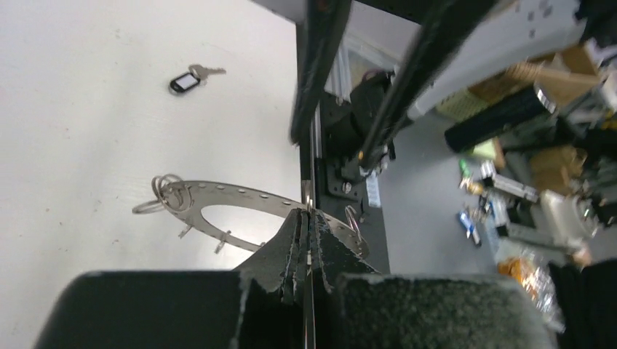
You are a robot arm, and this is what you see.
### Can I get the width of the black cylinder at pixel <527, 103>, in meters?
0.060 m

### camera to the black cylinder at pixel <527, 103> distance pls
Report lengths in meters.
0.628 m

